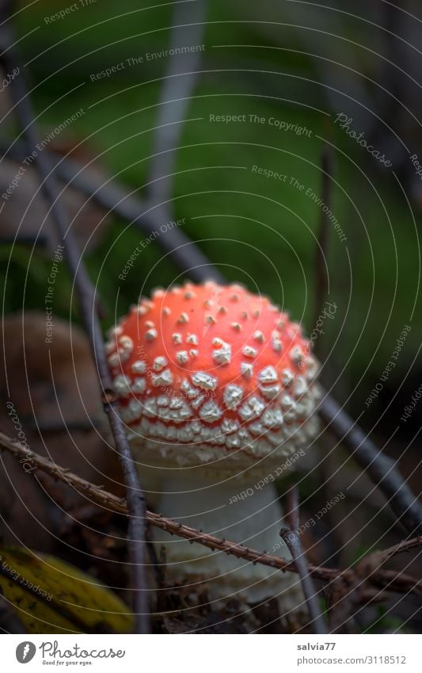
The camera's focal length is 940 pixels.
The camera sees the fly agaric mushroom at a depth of 229 mm.
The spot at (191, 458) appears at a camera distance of 233 mm.
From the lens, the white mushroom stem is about 252 mm away.
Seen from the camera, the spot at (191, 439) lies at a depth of 229 mm.
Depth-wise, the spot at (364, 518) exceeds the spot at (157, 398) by 73 mm.
